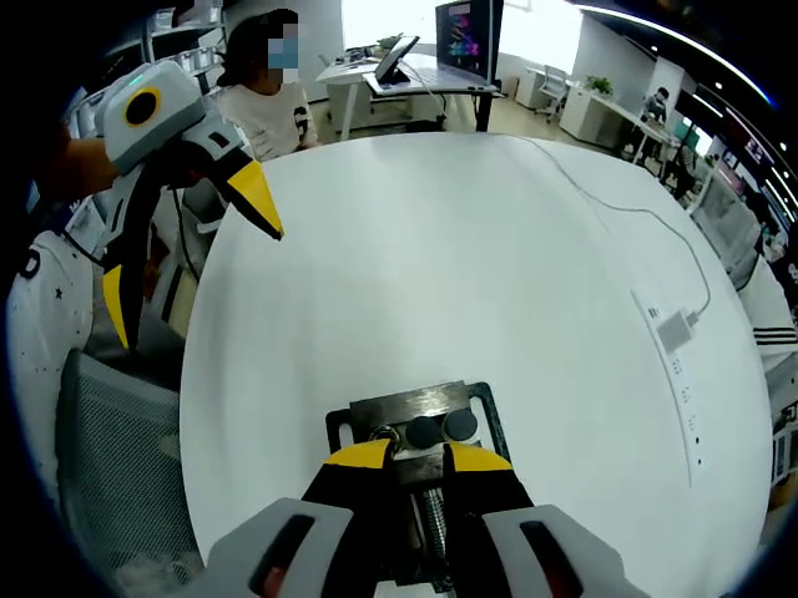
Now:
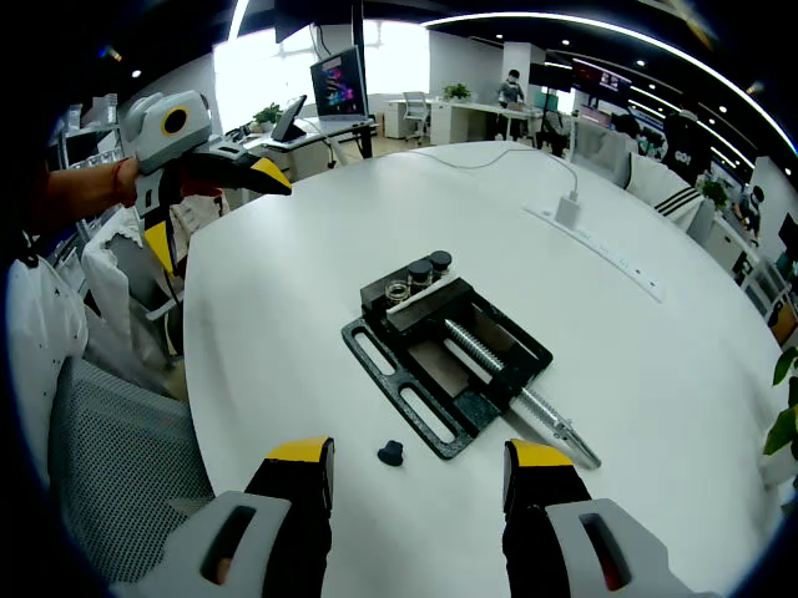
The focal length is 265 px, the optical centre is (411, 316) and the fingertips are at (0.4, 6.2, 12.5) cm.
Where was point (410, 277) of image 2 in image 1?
[405, 436]
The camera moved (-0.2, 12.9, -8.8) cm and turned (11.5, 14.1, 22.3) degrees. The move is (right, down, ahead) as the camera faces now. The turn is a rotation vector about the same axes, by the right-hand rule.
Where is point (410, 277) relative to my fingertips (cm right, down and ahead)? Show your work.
Same point in image 1: (405, 436)
Lens distortion: small
Corrected for the turn = (405, 436) rotated by (-11.5, -14.1, -22.3) degrees = (400, 514)
Disparity in y = 514 - 277 = 237 px
Pixels from centre = 514 - 316 = 198 px
Depth = (focal length * move down - pixels from centre * move ahead) / disparity = (265 * 12.9 - 198 * (-8.8)) / 237 = (3418.5 - (-1742.4)) / 237 = 5160.9 / 237 = 21.8 cm
Right of the camera = (x - centre x) * depth / focal length = (410 - 411) * 21.8 / 265 = -0.1 cm
Down from the camera = (y - centre y) * depth / focal length = (277 - 316) * 21.8 / 265 = -3.2 cm
Offset = (right, down, depth) - fingertips = (-0.1, -3.2, 21.8) - (0.4, 6.2, 12.5) = (-0.5, -9.4, 9.3) cm
Between the fingers? no
